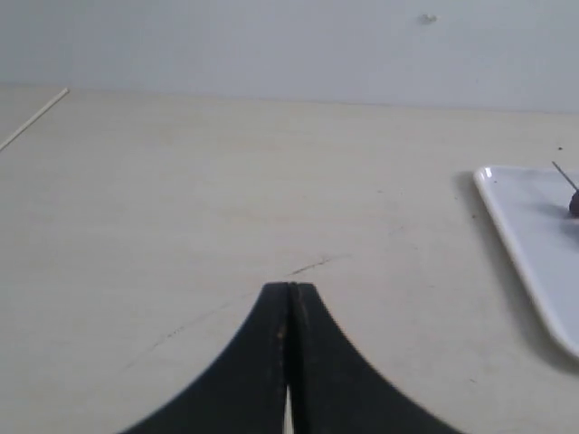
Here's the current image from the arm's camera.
I want to know how far the spot at pixel (403, 33) is from the spot at pixel (458, 297). Use centimeters. No need to be exact. Digits only.
39
How far is the spot at pixel (151, 400) from me, looking through this camera in centimeters? No need to be exact. Digits only.
28
Depth of the spot at pixel (458, 297) from the viewer in centimeters? No need to be exact. Digits only.
36
